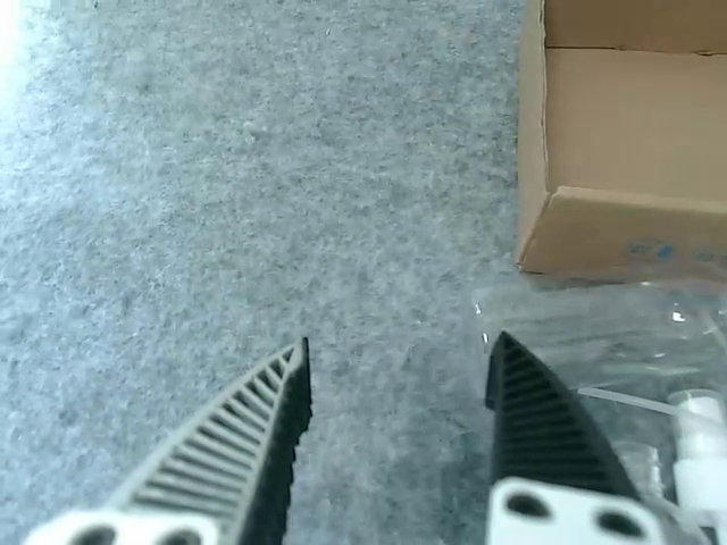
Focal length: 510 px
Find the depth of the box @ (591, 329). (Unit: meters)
~0.194m
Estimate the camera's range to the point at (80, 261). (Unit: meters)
~0.232m
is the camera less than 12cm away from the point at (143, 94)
No
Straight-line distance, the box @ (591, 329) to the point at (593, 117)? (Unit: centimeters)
~11.0cm
